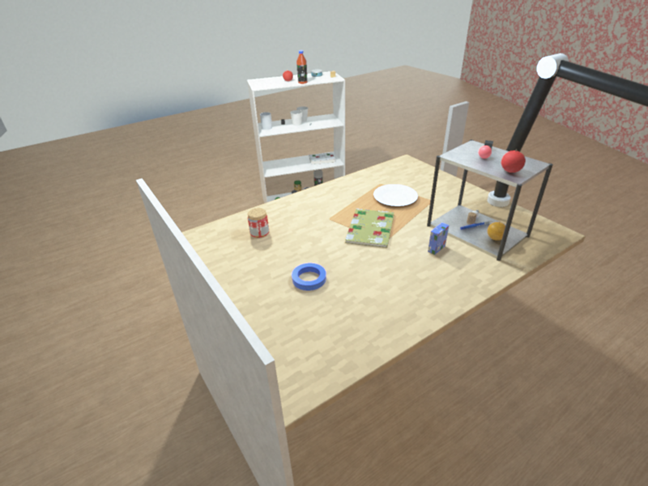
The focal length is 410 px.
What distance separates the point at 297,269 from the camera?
1378 mm

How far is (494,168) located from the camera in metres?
1.350

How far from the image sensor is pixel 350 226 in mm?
1598

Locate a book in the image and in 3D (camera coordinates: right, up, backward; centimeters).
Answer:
(370,228), at (18.0, 5.8, -158.5)

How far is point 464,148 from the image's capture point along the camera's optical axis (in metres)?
1.485

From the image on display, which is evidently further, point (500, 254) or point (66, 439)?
point (66, 439)

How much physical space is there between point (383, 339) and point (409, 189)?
86.4 cm

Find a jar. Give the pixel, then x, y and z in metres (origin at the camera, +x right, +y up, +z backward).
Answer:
(257, 223), at (-0.247, 0.074, -1.531)

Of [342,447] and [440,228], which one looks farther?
[342,447]

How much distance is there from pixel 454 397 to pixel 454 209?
2.922 feet

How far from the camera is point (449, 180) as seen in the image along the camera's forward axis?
191.5 cm

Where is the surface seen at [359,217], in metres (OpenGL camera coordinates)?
(0.142, 0.103, -1.649)

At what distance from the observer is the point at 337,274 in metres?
1.385

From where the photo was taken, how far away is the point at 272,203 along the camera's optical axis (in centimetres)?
178.7

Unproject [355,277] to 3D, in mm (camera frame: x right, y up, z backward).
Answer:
(105, -115, -1372)

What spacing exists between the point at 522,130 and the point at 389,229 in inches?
23.88

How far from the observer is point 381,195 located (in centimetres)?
180.0

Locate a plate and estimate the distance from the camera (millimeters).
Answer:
(395, 194), 1807 millimeters

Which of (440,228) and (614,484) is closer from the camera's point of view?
(440,228)

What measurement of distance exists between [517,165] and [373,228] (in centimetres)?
54.5
